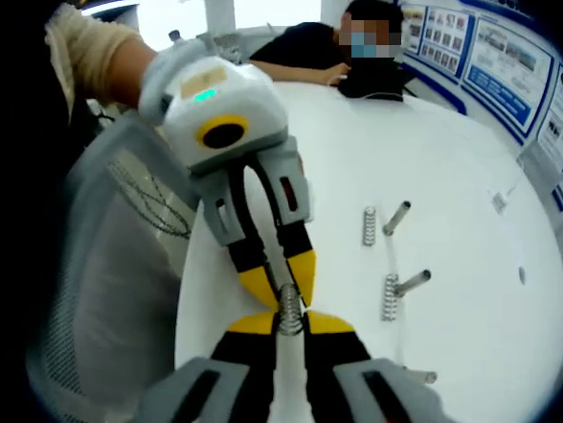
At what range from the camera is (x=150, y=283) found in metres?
0.218

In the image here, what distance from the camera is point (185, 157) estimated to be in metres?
0.109

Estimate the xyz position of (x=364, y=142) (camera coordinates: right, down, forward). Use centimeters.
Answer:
(15.7, -13.4, 34.8)

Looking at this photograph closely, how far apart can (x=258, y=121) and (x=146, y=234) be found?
25.8cm

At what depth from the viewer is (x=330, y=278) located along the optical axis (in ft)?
0.668

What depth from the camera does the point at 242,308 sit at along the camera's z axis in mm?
187

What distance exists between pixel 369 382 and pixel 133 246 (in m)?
0.273

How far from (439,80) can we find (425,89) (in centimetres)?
41.3

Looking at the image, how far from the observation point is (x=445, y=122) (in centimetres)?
45.6

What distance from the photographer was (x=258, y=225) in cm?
24.5

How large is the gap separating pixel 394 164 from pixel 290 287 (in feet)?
0.957

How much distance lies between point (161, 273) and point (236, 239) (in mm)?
202

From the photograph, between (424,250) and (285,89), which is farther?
(285,89)

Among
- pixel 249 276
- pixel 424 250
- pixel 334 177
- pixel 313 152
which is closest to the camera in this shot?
pixel 249 276

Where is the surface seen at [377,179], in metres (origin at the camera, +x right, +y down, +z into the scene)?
(0.150, -0.051, 0.288)

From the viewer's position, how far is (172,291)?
268 millimetres

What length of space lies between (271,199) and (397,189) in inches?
9.08

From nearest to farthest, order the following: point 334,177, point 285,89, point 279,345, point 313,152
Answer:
point 279,345 < point 334,177 < point 313,152 < point 285,89

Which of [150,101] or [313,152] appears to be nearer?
[150,101]

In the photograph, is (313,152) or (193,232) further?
(313,152)

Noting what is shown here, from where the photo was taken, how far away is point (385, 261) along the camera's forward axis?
211mm

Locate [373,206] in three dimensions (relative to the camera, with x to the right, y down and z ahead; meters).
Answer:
(0.127, -0.007, 0.257)

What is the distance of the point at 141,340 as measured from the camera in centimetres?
15.9
